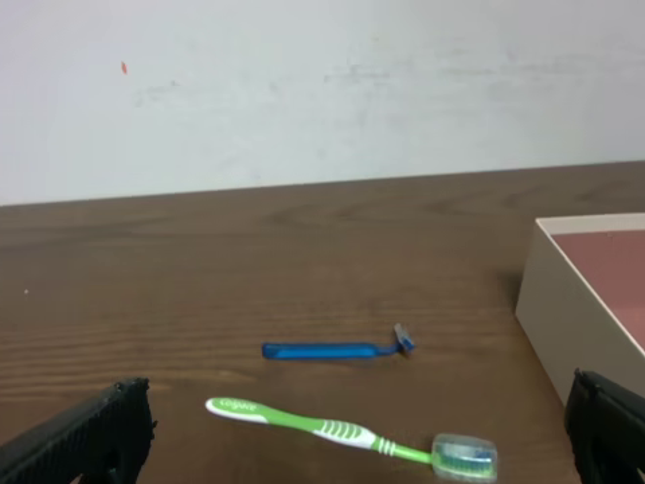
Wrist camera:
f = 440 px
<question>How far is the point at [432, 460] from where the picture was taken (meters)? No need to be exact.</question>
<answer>0.25 meters</answer>
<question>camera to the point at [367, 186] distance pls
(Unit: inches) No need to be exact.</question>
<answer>24 inches</answer>
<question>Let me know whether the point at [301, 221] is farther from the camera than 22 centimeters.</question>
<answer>yep</answer>
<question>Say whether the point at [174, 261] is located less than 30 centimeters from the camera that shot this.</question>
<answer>nope</answer>
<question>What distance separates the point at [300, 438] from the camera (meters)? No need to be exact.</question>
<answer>0.27 meters</answer>
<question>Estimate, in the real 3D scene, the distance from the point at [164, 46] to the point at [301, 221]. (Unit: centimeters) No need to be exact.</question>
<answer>26 centimeters</answer>
